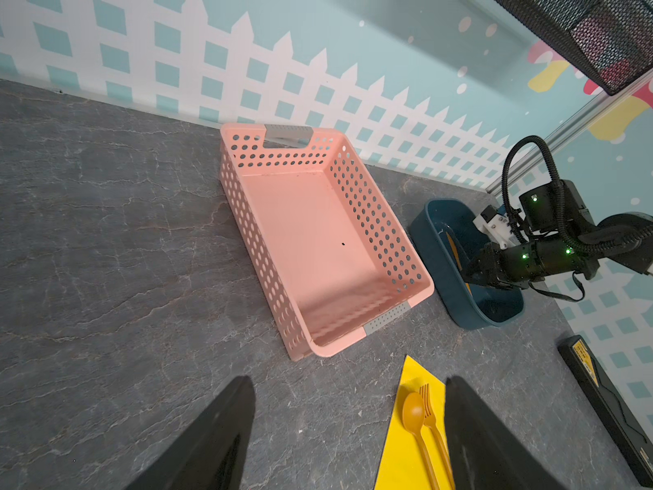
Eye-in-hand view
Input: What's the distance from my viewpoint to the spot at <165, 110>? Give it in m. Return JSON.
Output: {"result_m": 0.468}
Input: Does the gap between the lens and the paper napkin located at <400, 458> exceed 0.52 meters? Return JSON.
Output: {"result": false}
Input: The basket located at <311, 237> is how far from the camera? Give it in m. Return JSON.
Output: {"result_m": 0.432}
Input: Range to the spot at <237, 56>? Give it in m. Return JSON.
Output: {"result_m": 0.420}
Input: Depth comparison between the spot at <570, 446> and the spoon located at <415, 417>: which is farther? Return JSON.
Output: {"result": "spot at <570, 446>"}
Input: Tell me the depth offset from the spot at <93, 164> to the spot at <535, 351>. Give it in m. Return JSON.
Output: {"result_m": 0.184}
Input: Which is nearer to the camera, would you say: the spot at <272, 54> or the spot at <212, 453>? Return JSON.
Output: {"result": "spot at <212, 453>"}
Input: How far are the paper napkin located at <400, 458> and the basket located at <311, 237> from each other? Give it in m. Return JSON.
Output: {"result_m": 0.294}
